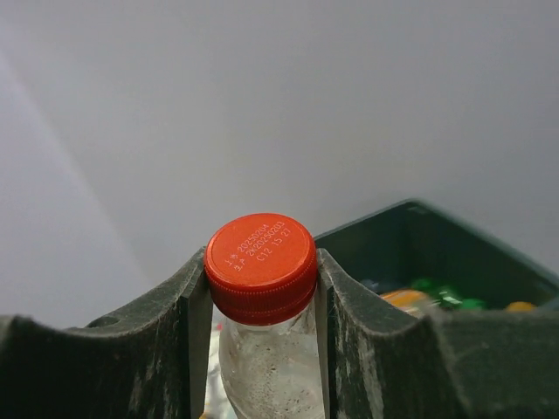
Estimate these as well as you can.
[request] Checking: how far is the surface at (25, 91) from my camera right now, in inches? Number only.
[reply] 28.3
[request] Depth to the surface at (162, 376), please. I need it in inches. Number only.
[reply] 3.0
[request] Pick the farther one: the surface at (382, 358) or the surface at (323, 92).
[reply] surface at (323, 92)
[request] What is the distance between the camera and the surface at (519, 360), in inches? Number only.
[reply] 1.2
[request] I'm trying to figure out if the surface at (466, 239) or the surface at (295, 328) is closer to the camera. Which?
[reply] surface at (295, 328)
